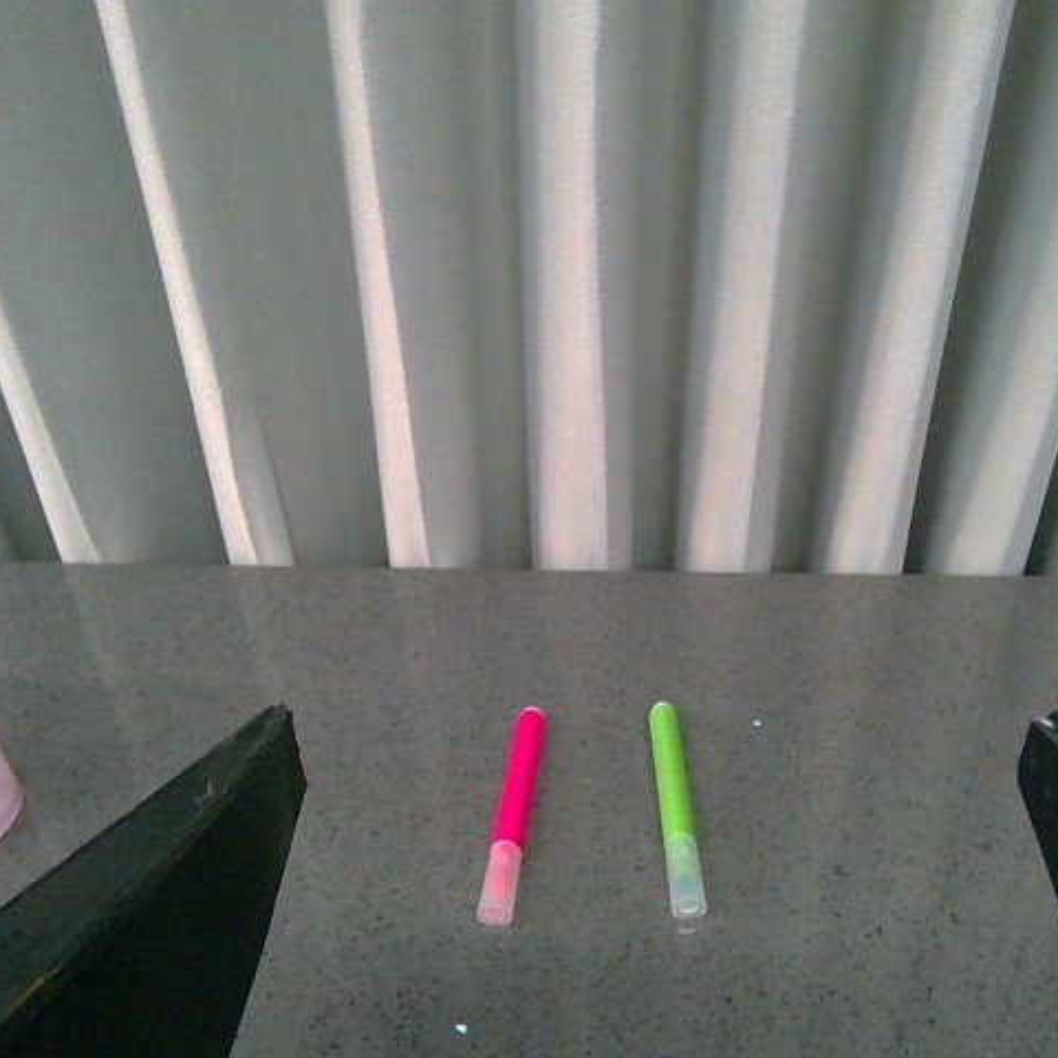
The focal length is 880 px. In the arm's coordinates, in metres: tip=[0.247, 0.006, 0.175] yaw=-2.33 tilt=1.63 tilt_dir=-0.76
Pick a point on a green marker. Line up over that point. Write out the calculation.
Green marker: at (677, 827)
Spot straight below the gripper: below the picture
Error right in the picture ≈ 0.034 m
Error up in the picture ≈ 0.236 m
Picture right, in the arm's axes = (cos(yaw), sin(yaw)) = (cos(-2.33), sin(-2.33)) = (-0.688, -0.725)
Picture up, in the arm's axes = (-sin(yaw), cos(yaw)) = (0.725, -0.688)
Move = error right × picture right + error up × picture up = 0.034 × (-0.688, -0.725) + 0.236 × (0.725, -0.688) = (0.148, -0.187) m
Target = tip + move = (0.247, 0.006) + (0.148, -0.187) = (0.395, -0.181) m
Distance to move = √(0.148² + (-0.187)²) = 0.238 m
Lined up before the move (within 0.02 m)? 0.238 ≥ 0.02, so no
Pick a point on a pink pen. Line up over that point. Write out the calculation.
Pink pen: at (516, 799)
Spot straight below the gripper: below the picture
Error right in the picture ≈ -0.044 m
Error up in the picture ≈ 0.254 m
Picture right, in the arm's axes = (cos(yaw), sin(yaw)) = (cos(-2.33), sin(-2.33)) = (-0.688, -0.725)
Picture up, in the arm's axes = (-sin(yaw), cos(yaw)) = (0.725, -0.688)
Move = error right × picture right + error up × picture up = -0.044 × (-0.688, -0.725) + 0.254 × (0.725, -0.688) = (0.214, -0.143) m
Target = tip + move = (0.247, 0.006) + (0.214, -0.143) = (0.461, -0.137) m
Distance to move = √(0.214² + (-0.143)²) = 0.257 m
Lined up before the move (within 0.02 m)? 0.257 ≥ 0.02, so no
